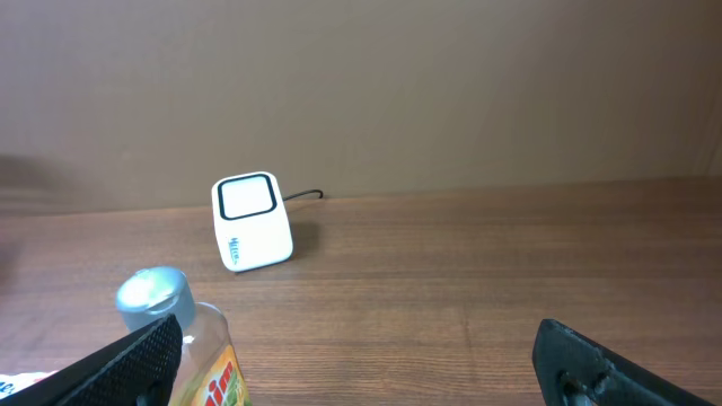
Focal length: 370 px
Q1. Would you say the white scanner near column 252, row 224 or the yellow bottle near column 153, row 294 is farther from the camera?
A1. The white scanner sits farther back.

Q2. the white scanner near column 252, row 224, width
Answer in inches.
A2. Looks like 3.5 in.

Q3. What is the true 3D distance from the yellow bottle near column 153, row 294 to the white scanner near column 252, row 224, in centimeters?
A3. Somewhere around 28.5 cm.

